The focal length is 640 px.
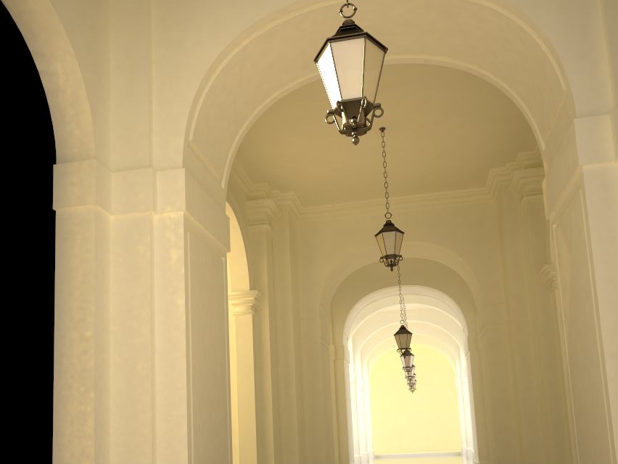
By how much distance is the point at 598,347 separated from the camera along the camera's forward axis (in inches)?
209

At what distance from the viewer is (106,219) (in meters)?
6.11

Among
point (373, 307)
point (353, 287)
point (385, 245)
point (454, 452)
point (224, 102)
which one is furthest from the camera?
point (454, 452)

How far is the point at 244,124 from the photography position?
25.7 ft

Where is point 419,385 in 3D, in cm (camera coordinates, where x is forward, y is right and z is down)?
(3905, 697, 959)

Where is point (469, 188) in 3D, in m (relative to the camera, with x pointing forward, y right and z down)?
(14.38, 3.52, -0.92)

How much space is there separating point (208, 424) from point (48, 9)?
3969 millimetres

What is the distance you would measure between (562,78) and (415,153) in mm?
6417

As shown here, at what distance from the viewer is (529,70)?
6.70m

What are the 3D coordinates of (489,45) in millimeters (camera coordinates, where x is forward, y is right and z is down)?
(6981, 1846, -1877)

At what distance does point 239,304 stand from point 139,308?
21.8ft

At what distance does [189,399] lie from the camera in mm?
5701

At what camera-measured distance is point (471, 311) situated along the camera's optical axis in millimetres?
18181

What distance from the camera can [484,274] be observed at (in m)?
14.0

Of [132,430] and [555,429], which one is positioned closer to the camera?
[132,430]

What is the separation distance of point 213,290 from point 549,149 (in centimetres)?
379

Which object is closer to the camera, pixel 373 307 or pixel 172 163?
pixel 172 163

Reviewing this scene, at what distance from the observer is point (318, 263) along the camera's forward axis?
579 inches

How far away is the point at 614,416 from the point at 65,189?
16.9ft

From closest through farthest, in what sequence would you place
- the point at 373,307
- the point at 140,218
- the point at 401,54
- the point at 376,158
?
the point at 140,218 < the point at 401,54 < the point at 376,158 < the point at 373,307

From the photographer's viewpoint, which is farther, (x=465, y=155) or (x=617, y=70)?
(x=465, y=155)

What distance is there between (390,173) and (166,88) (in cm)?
741

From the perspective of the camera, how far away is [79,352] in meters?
5.52
